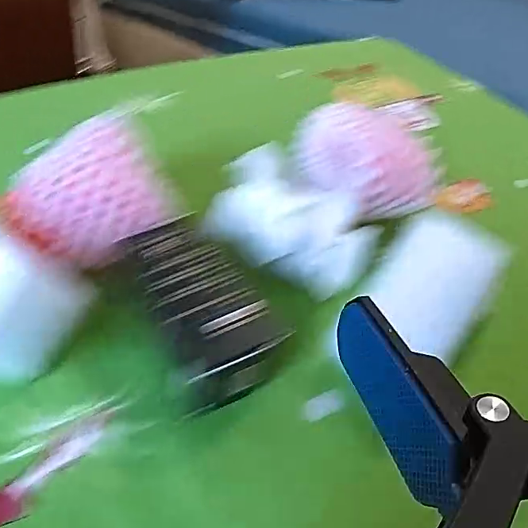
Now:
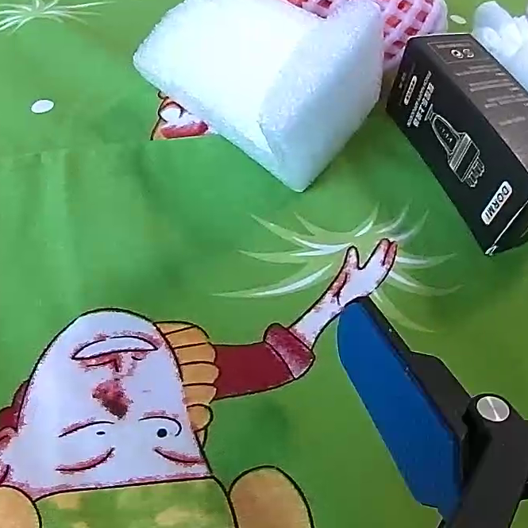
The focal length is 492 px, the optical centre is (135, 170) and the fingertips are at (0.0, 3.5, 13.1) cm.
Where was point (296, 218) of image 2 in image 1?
[26, 404]
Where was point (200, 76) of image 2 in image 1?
out of view
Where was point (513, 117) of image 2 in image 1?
[188, 310]
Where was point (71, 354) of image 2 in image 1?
out of view
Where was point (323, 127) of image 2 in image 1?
[31, 340]
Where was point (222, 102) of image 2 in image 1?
out of view
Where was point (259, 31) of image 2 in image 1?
out of view
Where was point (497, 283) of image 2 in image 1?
[201, 440]
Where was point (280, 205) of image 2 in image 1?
[15, 394]
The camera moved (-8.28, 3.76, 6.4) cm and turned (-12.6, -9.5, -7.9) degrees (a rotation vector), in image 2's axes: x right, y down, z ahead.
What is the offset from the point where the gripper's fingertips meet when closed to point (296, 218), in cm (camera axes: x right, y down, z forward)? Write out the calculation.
Match in image 1: (26, 404)
Lens distortion: too large to triangulate
Depth ≈ 16.8 cm
Right of the camera ≈ 5.7 cm
Down from the camera ≈ 1.7 cm
Offset = (right, down, depth) - fingertips = (5.7, 1.7, 16.8) - (0.0, 3.5, 13.1) = (5.7, -1.8, 3.7) cm
Between the fingers? no
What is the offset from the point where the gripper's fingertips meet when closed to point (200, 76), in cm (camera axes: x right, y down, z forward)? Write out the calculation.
Match in image 1: out of view, so can't triangulate
Depth ≈ 17.4 cm
Right of the camera = (x - centre x) · depth / focal length = (200 - 135) · 17.4 / 492 = 2.3 cm
Down from the camera = (y - centre y) · depth / focal length = (76 - 170) · 17.4 / 492 = -3.3 cm
Offset = (right, down, depth) - fingertips = (2.3, -3.3, 17.4) - (0.0, 3.5, 13.1) = (2.3, -6.8, 4.3) cm
Between the fingers? no
